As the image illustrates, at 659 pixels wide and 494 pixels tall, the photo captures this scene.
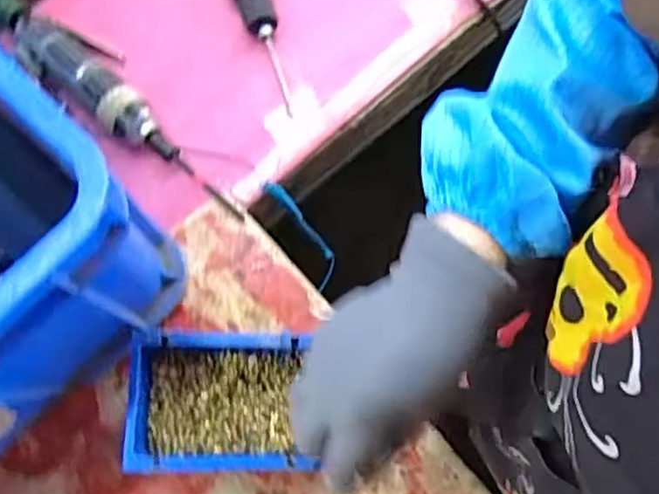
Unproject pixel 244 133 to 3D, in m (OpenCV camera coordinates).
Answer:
(-0.078, -0.103, 0.630)

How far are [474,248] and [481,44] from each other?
440mm

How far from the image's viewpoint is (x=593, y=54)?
13.42 inches

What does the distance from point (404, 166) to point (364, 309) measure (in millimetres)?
634

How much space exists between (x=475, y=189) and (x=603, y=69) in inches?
3.48

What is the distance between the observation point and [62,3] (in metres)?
0.664

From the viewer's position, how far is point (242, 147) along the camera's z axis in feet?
2.053

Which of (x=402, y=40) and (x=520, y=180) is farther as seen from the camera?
(x=402, y=40)

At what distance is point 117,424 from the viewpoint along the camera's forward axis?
0.541 m

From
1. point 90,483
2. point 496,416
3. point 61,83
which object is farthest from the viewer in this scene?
point 61,83

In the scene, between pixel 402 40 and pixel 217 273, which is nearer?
pixel 217 273

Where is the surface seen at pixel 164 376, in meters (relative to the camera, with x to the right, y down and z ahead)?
(-0.126, 0.100, 0.504)

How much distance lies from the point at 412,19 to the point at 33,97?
377 mm

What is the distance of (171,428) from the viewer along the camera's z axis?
1.620ft

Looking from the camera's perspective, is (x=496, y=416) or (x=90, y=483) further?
(x=90, y=483)

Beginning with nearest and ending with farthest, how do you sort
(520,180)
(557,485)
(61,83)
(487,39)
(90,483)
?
(520,180)
(557,485)
(90,483)
(61,83)
(487,39)

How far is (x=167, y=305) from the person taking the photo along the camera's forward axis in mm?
553

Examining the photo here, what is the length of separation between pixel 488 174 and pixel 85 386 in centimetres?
39.0

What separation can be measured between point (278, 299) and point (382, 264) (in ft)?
1.469

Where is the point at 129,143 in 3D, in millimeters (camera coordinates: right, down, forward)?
(-177, -90, 609)

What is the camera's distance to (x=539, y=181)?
0.312 m

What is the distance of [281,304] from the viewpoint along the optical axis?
0.566 m

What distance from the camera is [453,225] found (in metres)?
0.344
